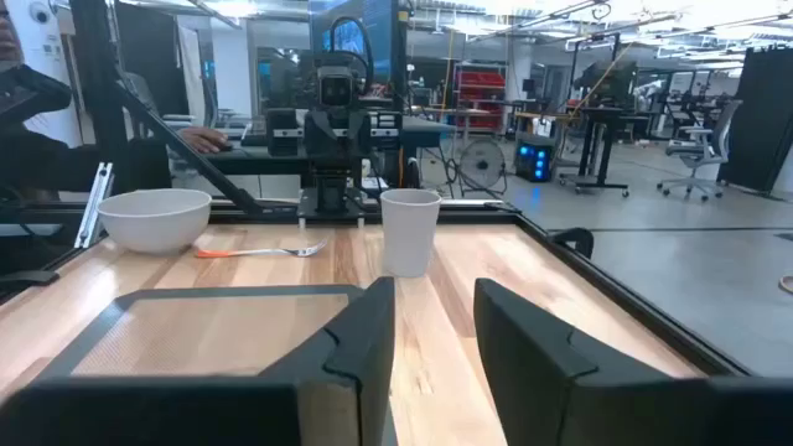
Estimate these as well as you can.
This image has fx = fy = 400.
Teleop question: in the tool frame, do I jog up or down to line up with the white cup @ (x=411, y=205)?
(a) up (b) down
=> (b)
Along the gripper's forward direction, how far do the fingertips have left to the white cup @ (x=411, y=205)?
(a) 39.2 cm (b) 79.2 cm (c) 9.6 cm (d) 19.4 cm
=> (a)
